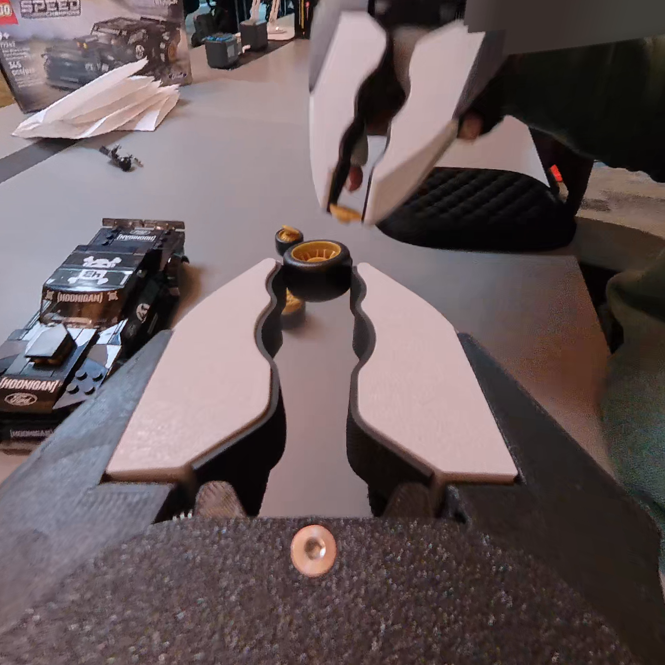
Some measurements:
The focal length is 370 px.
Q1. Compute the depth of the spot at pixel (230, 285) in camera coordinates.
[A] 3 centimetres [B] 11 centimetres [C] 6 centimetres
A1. B

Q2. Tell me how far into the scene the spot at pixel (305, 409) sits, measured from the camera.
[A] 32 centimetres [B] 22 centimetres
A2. B

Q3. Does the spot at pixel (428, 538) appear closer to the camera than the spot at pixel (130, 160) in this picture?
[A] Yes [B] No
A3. A

